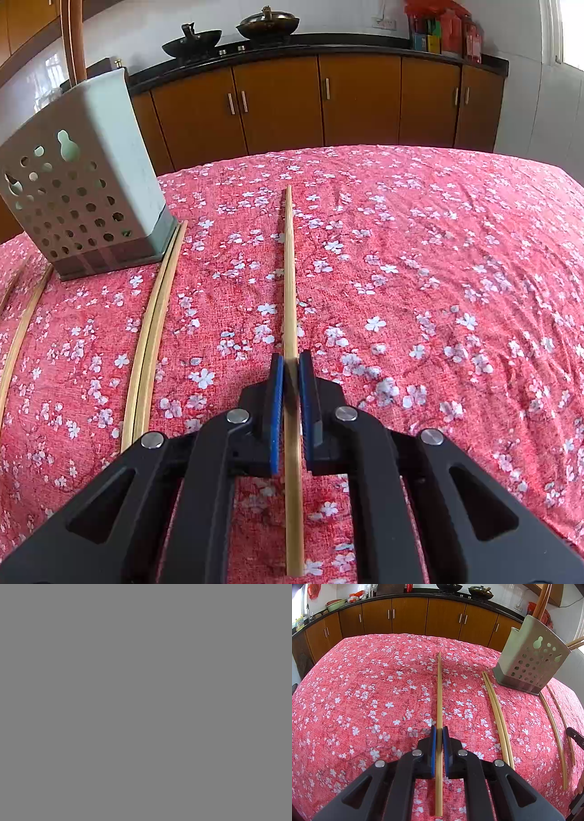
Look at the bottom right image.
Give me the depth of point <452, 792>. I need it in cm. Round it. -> 9 centimetres
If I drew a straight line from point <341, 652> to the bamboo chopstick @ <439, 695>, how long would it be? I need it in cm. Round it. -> 28 centimetres
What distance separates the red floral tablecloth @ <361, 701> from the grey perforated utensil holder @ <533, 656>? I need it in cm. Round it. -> 27 centimetres
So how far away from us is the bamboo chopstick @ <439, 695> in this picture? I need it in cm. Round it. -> 16 centimetres
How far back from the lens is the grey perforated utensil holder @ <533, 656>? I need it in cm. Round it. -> 14 centimetres
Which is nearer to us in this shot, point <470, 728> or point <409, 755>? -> point <409, 755>
